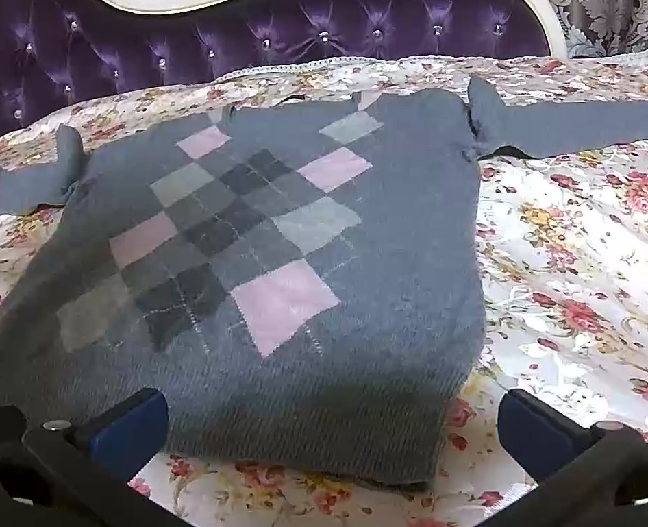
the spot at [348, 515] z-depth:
19.0 cm
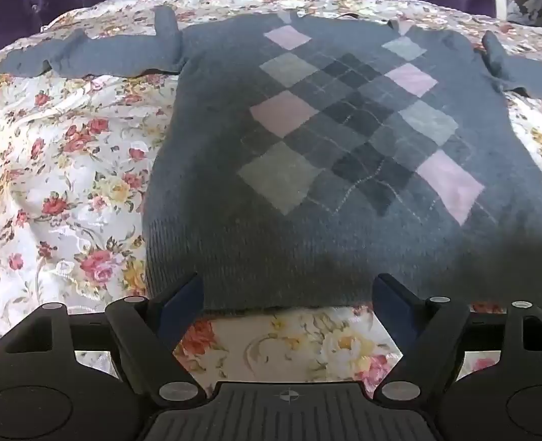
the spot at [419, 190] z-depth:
25.5 cm
